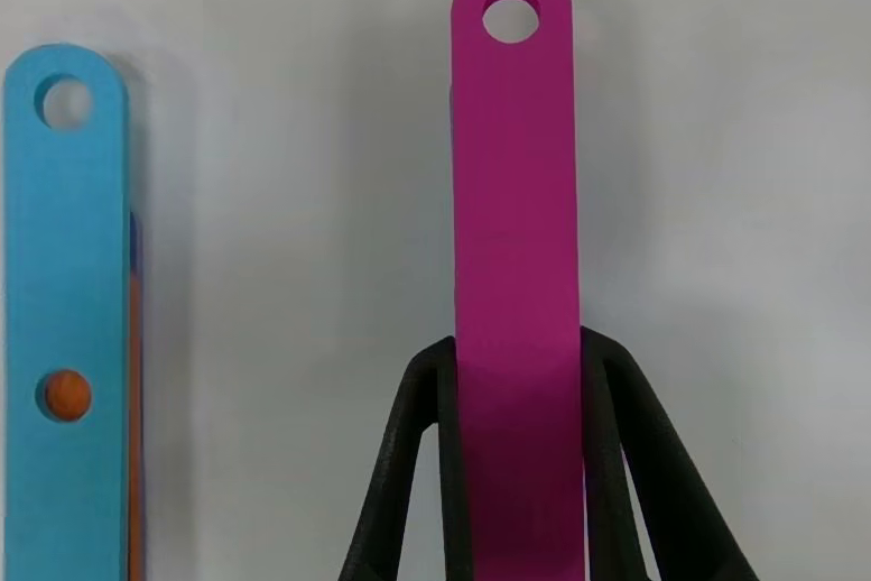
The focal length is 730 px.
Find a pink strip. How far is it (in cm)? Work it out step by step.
Location: (511, 94)
Opposite edges: (456, 347), (579, 344)
Size in pixels = √((579 - 456)² + (347 - 344)²) = 123 px
Real size ≈ 2.1 cm
Depth = focal length · real size / size in pixels = 730 · 2.1 / 123 = 12.5 cm
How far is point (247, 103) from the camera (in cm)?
13.8
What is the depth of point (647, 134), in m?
0.143
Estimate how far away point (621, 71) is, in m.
0.143
